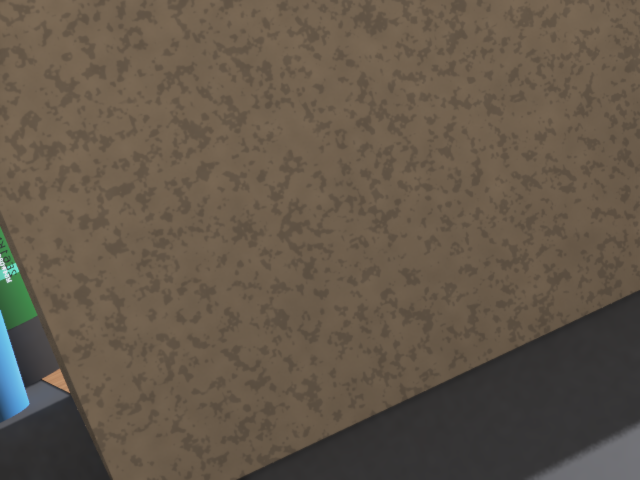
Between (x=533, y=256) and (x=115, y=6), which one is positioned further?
(x=533, y=256)

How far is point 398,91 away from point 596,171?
0.287 ft

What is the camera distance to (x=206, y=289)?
1.333ft

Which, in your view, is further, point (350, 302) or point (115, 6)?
point (350, 302)

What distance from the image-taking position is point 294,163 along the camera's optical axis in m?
0.41

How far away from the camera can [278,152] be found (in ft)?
1.35

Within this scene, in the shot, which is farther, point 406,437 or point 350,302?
point 350,302

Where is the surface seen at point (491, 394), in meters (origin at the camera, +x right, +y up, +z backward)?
(0.060, -0.054, -0.402)

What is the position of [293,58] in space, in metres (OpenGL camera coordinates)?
(-0.010, 0.065, -0.413)

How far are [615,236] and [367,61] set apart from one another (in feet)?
0.40

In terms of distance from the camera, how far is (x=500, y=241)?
1.437 feet

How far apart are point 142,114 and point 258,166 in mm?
45

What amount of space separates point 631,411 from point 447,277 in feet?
0.36

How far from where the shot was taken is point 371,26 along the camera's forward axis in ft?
1.38

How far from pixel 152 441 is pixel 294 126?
123 mm

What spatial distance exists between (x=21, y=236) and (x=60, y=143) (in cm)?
3.4

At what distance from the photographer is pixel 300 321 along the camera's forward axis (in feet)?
1.37

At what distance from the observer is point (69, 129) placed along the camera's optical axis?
39.1 cm

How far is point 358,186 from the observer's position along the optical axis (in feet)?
1.38

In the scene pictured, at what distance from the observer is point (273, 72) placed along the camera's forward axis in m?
0.41

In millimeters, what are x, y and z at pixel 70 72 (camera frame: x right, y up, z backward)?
(-85, 57, -391)
